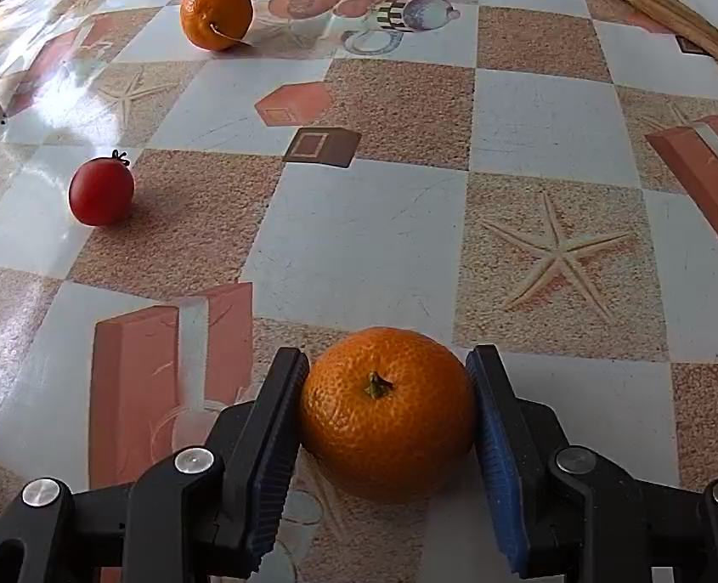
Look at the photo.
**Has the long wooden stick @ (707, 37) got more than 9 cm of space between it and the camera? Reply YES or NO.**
YES

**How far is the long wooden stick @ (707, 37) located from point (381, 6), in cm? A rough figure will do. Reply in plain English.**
17 cm or so.

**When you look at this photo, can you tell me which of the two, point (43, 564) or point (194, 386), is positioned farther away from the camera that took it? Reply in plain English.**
Looks like point (194, 386).

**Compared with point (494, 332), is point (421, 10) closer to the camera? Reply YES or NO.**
NO

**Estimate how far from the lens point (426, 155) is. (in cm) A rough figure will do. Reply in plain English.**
18 cm or so.

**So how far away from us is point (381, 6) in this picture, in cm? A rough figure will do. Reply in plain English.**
Roughly 24 cm.

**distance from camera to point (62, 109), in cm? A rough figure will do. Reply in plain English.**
It's 22 cm away.

